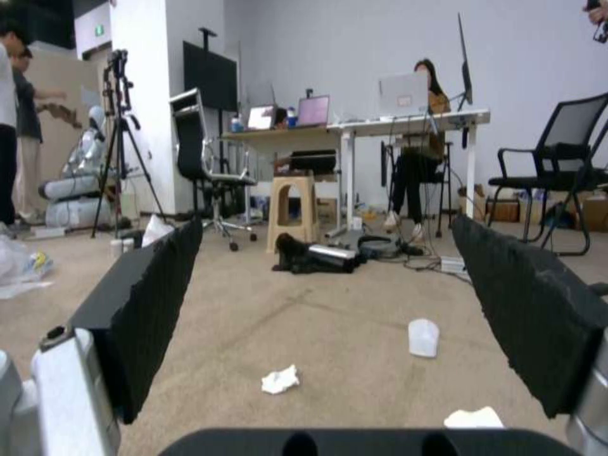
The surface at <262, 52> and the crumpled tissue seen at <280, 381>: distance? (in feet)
17.6
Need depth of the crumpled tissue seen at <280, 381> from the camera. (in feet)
2.9
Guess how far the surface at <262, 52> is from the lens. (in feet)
18.0
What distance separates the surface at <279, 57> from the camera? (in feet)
17.4
